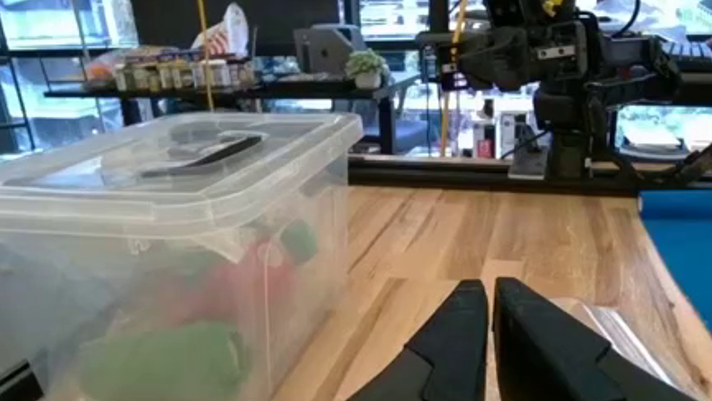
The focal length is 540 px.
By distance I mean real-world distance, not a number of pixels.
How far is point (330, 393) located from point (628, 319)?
0.759ft

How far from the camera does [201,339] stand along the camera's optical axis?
1.103ft

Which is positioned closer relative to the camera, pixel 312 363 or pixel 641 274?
pixel 312 363

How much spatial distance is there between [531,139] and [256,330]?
0.55 m

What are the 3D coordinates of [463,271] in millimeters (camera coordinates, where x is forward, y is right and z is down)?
(483, 100, 66)

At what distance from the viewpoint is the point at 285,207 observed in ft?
1.21

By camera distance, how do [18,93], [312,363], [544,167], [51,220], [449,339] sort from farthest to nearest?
1. [18,93]
2. [544,167]
3. [312,363]
4. [51,220]
5. [449,339]

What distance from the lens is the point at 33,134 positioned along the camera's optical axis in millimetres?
4402

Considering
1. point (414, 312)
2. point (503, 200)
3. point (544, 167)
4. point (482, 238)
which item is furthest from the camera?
point (544, 167)

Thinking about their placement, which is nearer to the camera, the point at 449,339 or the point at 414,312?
the point at 449,339

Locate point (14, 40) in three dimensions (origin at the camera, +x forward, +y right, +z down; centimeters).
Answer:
(420.6, -244.7, -115.3)

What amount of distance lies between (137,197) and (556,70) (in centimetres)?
47.2

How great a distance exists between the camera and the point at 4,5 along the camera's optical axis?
414.0 centimetres

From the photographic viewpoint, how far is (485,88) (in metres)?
0.62

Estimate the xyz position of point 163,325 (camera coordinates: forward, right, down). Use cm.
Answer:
(33.8, -11.5, 7.6)

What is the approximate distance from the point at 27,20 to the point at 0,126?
32.53 inches

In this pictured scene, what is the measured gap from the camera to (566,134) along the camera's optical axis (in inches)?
27.61

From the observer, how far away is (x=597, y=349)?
0.07 m

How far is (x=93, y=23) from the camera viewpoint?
13.251 feet

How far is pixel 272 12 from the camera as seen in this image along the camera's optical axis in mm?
3463

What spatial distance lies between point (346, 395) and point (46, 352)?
0.20m

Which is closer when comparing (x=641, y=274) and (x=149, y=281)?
(x=149, y=281)

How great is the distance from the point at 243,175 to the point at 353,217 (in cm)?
33.0
